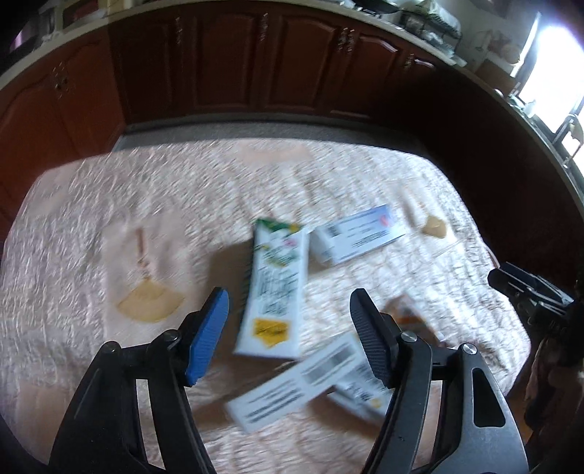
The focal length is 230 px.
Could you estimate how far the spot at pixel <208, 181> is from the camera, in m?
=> Approx. 0.255 m.
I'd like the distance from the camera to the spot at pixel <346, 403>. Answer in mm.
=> Approx. 144 mm.
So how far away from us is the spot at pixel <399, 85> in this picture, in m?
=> Approx. 1.039 m.
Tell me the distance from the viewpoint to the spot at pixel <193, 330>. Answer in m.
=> Approx. 0.078 m.
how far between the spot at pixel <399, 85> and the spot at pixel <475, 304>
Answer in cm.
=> Approx. 139.7 cm.
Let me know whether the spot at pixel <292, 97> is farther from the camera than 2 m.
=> Nope.
